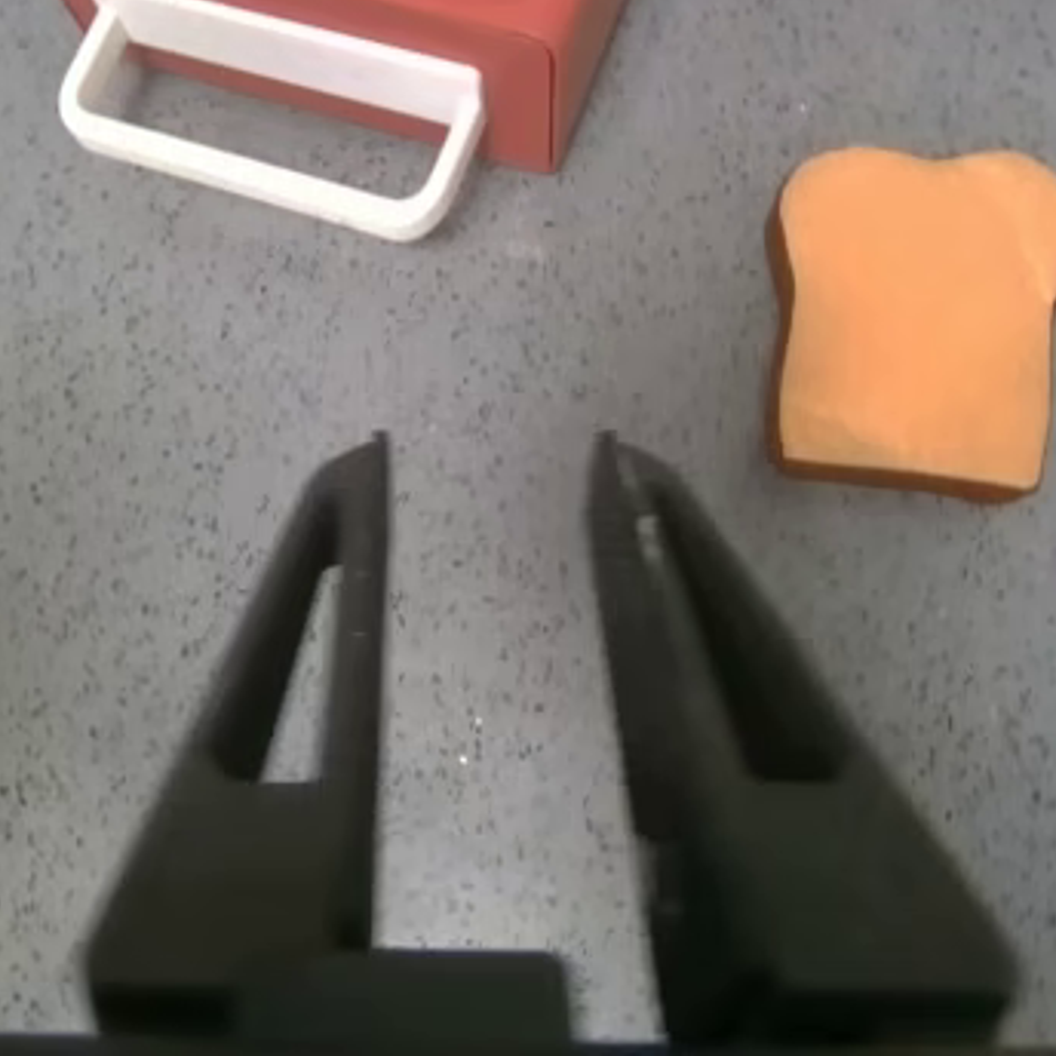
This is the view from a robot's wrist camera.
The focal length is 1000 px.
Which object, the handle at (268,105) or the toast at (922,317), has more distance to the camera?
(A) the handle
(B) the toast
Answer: (A) the handle
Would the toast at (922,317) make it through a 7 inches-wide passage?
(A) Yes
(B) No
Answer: (A) Yes
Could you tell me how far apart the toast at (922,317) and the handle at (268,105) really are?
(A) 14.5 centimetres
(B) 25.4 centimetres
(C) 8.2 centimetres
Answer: (B) 25.4 centimetres
